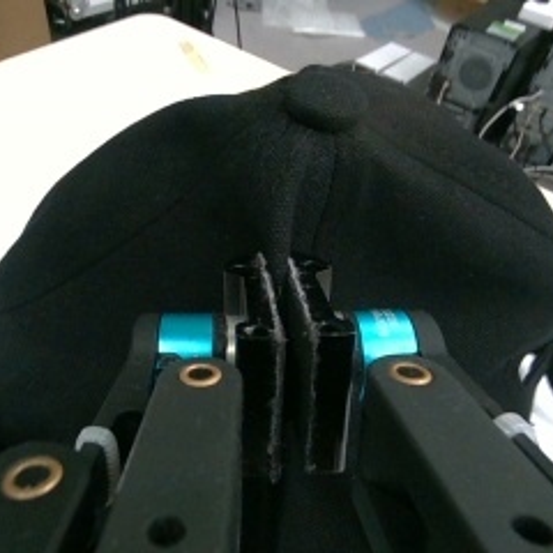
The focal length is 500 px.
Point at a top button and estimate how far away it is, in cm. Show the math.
Pixel: (323, 100)
Edges: (284, 99), (365, 99)
Span in the image = 365 - 284 = 81 px
Physical span ≈ 2.3 cm
Distance = focal length · physical span / span in the image = 500 · 2.3 / 81 = 14.2 cm
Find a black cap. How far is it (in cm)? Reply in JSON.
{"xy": [316, 167], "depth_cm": 12.7}
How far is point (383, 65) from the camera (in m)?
1.527
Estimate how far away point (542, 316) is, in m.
0.137
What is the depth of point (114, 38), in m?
0.440
